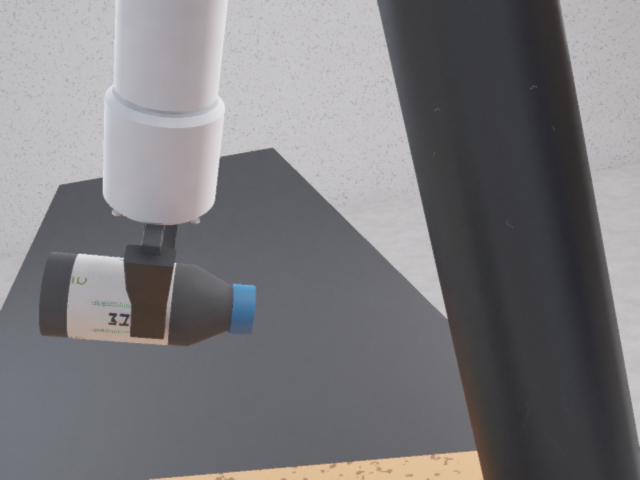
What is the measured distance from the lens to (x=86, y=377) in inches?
30.40

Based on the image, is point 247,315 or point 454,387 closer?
point 247,315

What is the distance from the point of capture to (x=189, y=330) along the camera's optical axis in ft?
1.417

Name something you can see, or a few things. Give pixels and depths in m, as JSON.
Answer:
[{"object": "bottle", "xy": [106, 308], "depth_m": 0.421}]

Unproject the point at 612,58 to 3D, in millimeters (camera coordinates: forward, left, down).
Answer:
(3542, -1375, -854)

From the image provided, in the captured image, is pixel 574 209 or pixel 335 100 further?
pixel 335 100

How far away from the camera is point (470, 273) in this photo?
21.0 centimetres

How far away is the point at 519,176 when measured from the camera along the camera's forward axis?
7.78 inches

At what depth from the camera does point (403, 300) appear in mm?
851

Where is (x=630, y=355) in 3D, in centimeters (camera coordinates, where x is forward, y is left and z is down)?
(199.2, -82.1, 30.5)

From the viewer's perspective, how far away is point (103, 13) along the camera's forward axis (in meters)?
3.330

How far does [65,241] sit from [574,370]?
3.845 ft

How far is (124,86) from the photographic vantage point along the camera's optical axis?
13.92 inches

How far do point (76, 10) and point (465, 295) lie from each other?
11.337 feet

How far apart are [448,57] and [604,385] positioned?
102 mm

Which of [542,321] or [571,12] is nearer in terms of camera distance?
[542,321]

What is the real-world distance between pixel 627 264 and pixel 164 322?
7.972 ft

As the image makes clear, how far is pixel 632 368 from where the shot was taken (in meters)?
1.929
